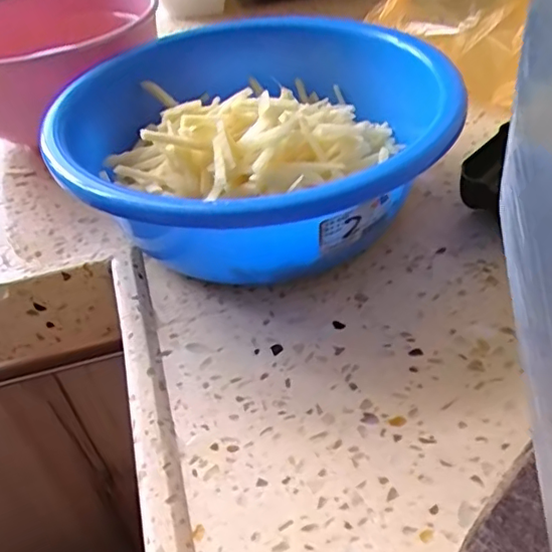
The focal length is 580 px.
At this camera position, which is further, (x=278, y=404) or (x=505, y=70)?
(x=505, y=70)

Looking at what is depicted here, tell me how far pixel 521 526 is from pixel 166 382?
5.60 inches

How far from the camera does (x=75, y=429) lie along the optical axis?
1.339ft

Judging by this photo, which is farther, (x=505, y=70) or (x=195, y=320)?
(x=505, y=70)

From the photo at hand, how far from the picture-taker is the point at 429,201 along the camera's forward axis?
313 millimetres

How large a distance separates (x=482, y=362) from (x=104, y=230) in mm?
208

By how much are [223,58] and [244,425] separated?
0.23 meters

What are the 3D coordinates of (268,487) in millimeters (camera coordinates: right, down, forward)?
(-2, 73, 199)

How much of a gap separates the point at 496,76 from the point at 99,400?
33.7 cm

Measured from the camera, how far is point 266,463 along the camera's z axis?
0.21 metres

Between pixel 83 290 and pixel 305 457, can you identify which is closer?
pixel 305 457

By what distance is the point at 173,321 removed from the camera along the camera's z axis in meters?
0.26

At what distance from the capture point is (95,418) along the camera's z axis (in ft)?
1.33

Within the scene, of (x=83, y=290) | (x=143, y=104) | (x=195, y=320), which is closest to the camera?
(x=195, y=320)

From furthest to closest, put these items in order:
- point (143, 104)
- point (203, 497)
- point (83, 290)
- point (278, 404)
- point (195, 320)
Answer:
point (143, 104) → point (83, 290) → point (195, 320) → point (278, 404) → point (203, 497)

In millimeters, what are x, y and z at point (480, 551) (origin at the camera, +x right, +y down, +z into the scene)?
(49, 66, 139)

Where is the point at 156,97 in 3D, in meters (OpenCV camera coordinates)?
(-0.072, -0.107, 0.344)

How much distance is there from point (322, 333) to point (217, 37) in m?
0.19

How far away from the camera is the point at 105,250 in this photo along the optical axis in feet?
1.00

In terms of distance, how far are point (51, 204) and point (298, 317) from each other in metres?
0.18

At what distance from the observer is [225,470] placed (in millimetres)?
205

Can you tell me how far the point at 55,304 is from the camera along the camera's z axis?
29.9cm

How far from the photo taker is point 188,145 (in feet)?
0.91
